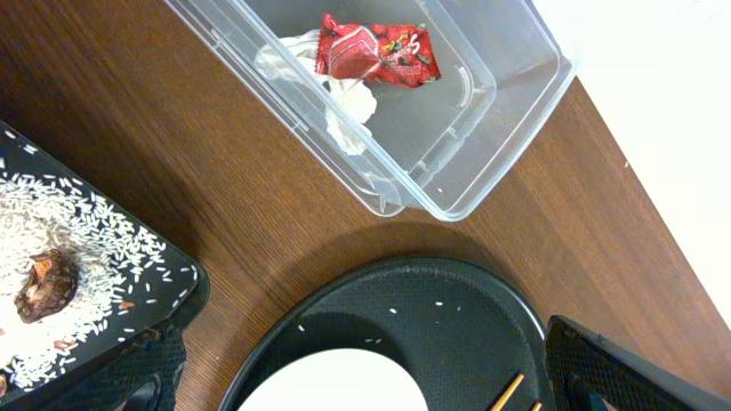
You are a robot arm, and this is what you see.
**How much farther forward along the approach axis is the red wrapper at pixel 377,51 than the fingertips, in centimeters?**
26.1

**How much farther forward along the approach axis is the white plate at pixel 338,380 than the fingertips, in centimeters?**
15.1

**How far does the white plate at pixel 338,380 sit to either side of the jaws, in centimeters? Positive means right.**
-2.4

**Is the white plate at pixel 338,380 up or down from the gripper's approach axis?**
down

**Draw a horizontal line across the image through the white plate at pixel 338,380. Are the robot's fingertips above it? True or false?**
true

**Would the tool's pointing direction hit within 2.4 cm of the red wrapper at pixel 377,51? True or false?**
false

